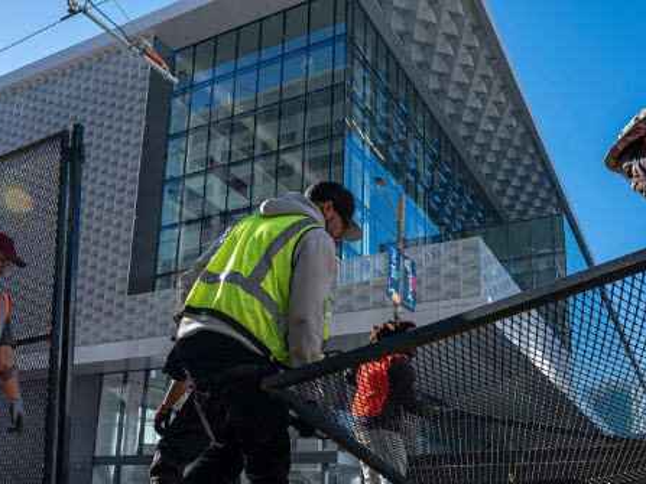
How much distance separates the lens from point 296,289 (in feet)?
8.29

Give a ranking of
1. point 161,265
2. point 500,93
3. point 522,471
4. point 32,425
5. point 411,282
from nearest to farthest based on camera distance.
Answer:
1. point 522,471
2. point 32,425
3. point 411,282
4. point 161,265
5. point 500,93

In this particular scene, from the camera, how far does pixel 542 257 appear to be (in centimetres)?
2640

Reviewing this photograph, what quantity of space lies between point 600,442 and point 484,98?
1226 inches

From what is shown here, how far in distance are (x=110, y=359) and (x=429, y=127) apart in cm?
1549

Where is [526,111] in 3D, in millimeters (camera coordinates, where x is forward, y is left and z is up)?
(33273, -8800, 5617)

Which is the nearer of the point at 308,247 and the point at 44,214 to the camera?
the point at 308,247

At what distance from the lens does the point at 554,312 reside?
182 centimetres

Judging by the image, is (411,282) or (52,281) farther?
(411,282)

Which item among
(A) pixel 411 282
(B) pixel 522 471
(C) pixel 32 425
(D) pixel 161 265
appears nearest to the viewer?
(B) pixel 522 471

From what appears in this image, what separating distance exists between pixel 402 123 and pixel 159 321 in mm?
11312

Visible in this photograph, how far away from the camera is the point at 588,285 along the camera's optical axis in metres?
1.67

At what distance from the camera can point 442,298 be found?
1945 cm

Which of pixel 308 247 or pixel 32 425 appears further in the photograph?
pixel 32 425

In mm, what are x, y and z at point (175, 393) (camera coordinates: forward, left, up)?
(3813, 729, -751)

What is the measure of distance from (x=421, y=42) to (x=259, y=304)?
27.1m

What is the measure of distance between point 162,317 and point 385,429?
69.3ft

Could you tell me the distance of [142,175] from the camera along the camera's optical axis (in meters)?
25.9

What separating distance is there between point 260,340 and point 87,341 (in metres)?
22.8

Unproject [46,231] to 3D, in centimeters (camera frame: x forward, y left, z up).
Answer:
(419, 150, 5)

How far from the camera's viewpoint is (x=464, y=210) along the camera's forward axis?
113 feet

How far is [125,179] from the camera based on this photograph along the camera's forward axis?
26.1 meters

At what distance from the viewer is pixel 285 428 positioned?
7.75ft
